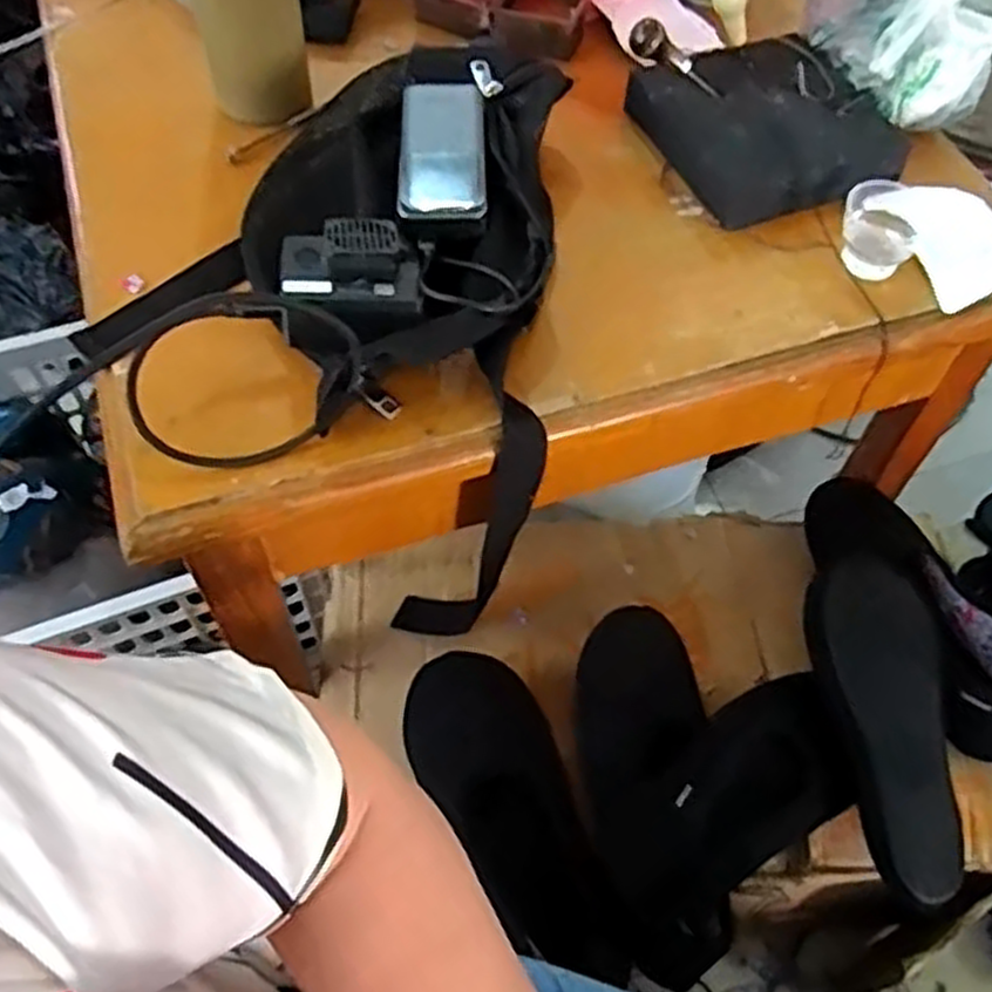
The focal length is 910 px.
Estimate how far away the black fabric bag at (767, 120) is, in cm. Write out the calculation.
Edge pixels: (628, 83), (909, 149)
True size parallel to the image plane ≈ 20.5 cm
Apparent size = √((909 − 628)² + (149 − 83)²) = 289 px
Distance from the camera = focal length × true size / apparent size = 910 × 20.5 / 289 = 64.6 cm
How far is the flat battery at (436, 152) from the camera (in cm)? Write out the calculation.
Edge pixels: (442, 83), (442, 221)
True size parallel to the image plane ≈ 8.5 cm
Apparent size = 221 − 83 = 138 px
Distance from the camera = focal length × true size / apparent size = 910 × 8.5 / 138 = 56.1 cm
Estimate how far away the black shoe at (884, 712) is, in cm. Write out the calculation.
Edge pixels: (855, 556), (937, 911)
True size parallel to the image plane ≈ 26.7 cm
Apparent size = √((937 − 855)² + (911 − 556)²) = 364 px
Distance from the camera = focal length × true size / apparent size = 910 × 26.7 / 364 = 66.8 cm
